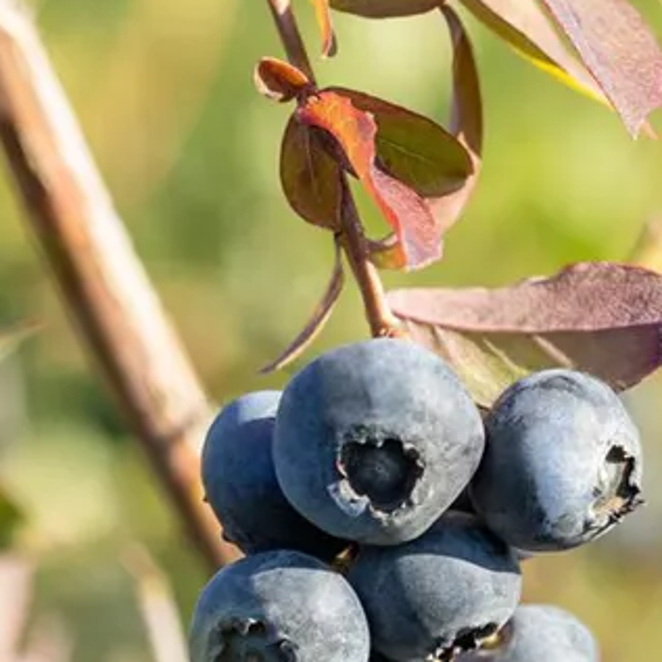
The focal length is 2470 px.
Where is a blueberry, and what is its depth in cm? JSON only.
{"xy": [376, 441], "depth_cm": 18.0}
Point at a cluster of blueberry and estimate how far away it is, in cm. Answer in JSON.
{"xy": [412, 598], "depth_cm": 18.7}
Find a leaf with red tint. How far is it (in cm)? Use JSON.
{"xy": [552, 324], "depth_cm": 19.4}
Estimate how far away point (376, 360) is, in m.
0.18
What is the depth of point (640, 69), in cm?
18.5
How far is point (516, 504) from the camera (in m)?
0.19
